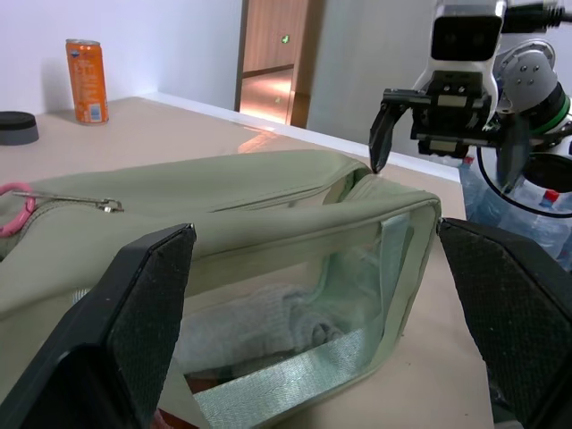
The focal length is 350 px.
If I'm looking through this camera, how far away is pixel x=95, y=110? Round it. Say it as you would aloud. Twenty-six inches
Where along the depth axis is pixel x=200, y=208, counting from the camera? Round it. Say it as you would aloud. Seven inches
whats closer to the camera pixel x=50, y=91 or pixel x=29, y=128 Pixel x=29, y=128
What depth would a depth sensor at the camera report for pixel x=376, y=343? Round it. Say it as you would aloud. Ten inches
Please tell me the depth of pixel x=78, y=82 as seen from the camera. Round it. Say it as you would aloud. Twenty-five inches
